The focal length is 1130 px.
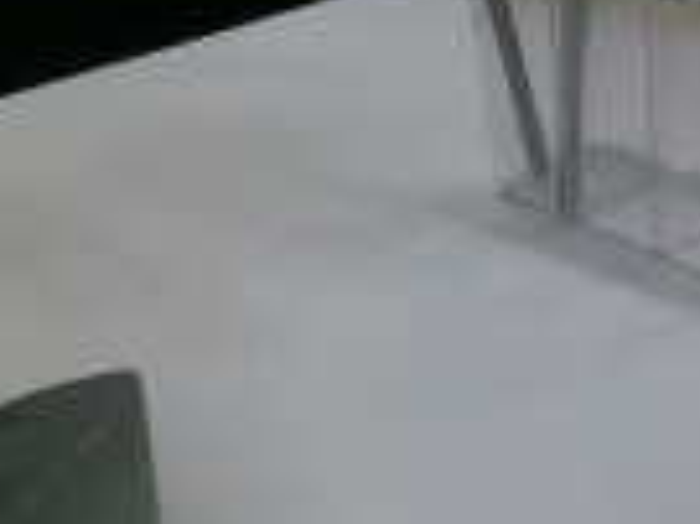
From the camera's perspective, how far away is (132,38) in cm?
98.9

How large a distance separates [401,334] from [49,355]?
0.106m

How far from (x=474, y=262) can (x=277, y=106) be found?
19.1 centimetres

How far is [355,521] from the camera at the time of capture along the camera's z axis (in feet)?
0.861

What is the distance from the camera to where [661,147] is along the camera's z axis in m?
0.323

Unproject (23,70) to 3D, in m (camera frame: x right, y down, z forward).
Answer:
(-0.240, -0.145, 0.946)

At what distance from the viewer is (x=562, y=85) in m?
0.350

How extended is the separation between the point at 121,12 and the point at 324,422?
73.9 cm

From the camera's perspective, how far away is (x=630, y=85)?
32.4cm

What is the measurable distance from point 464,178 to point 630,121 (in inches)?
4.11

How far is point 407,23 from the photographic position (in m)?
0.618

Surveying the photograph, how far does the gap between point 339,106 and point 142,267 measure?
148mm

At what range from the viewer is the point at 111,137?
0.528 meters

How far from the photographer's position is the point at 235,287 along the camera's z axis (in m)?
0.378

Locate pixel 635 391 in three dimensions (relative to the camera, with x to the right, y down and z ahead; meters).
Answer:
(0.074, 0.034, 0.285)

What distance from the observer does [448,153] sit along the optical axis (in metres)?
0.449

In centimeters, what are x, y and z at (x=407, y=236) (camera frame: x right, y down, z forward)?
(2.1, -0.9, 39.0)
